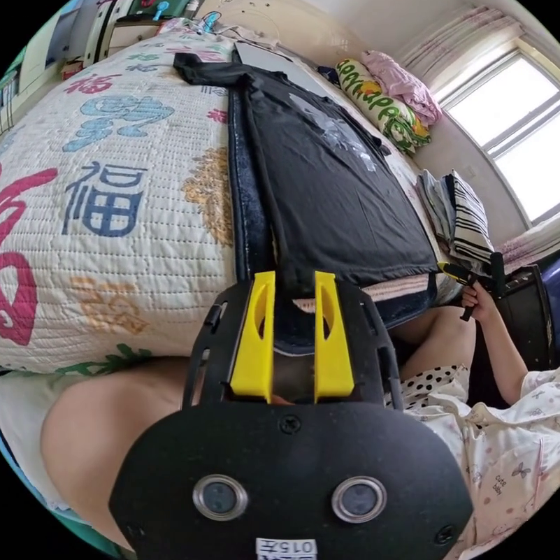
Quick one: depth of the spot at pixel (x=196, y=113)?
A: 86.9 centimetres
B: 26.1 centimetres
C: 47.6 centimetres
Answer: B
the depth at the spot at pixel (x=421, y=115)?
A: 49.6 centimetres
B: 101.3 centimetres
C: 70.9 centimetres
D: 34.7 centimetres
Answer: B
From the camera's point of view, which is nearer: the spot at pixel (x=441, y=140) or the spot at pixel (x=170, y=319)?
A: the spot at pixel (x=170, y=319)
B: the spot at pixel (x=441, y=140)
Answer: A
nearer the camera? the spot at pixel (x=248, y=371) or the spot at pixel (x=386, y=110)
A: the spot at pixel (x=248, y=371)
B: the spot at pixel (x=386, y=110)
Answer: A
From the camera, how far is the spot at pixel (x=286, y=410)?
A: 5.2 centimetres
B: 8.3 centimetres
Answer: A
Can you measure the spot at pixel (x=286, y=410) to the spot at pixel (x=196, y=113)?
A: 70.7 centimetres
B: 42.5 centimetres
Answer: B
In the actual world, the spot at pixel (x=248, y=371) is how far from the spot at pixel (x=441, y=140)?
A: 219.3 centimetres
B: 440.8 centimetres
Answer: A
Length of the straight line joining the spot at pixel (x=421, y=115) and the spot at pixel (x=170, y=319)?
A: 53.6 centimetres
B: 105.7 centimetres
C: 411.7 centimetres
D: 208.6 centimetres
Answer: D
